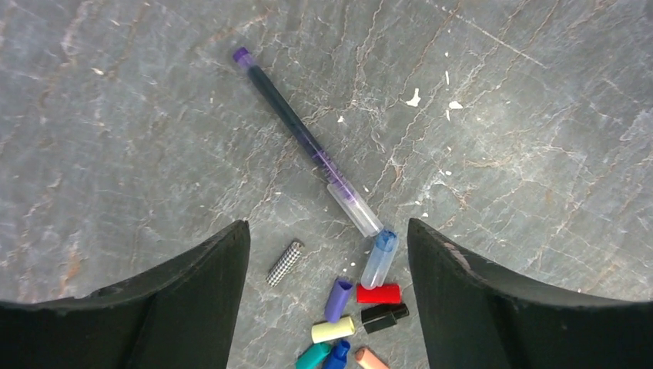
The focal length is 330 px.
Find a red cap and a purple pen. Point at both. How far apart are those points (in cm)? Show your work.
Red cap: at (386, 294), depth ≈ 23.1 cm
Purple pen: at (343, 192), depth ≈ 21.2 cm
Difference in the image plane ≈ 7.8 cm
Depth difference = 23.1 - 21.2 = 1.9 cm
Distance = √(difference in the image plane² + depth difference²) = √(7.8² + 1.9²) = 8.0 cm
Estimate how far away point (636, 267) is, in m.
0.224
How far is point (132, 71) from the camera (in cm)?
20.6
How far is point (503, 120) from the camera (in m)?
0.202
